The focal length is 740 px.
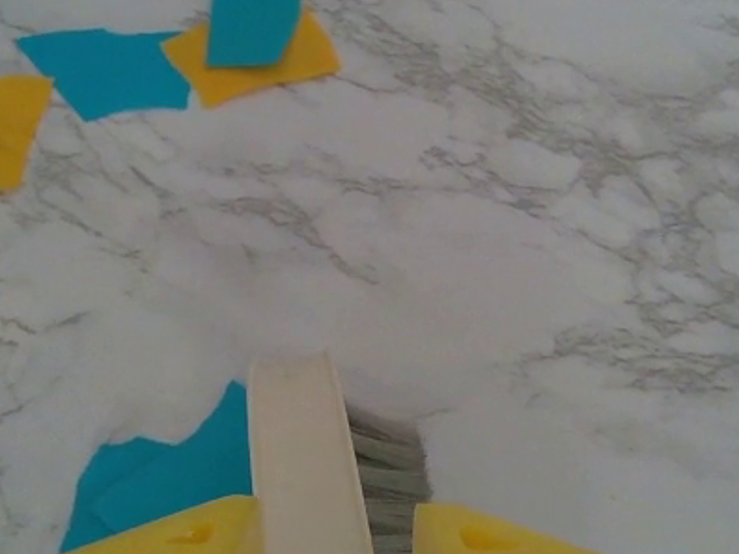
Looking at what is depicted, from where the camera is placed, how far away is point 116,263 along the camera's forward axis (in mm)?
254

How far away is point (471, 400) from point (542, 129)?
0.411 feet

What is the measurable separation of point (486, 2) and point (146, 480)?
254 mm

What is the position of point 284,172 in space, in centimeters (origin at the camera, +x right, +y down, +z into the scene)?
(-3.3, -4.0, 28.2)

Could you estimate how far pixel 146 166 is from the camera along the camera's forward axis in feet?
0.892

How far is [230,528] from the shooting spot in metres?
0.080

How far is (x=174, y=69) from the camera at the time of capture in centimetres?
29.3

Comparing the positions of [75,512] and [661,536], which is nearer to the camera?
[75,512]

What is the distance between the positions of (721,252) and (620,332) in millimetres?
62

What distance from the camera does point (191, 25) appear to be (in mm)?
304

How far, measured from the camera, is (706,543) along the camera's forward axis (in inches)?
9.84

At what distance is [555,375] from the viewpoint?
266mm

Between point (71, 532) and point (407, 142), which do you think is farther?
point (407, 142)

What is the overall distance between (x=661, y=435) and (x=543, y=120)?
136mm

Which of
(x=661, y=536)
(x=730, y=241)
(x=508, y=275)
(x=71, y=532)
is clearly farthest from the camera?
(x=730, y=241)

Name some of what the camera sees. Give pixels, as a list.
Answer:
- white brush (301, 491)

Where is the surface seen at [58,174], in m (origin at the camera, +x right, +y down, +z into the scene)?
(-0.115, -0.038, 0.264)

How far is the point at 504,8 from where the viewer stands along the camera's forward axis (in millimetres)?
340
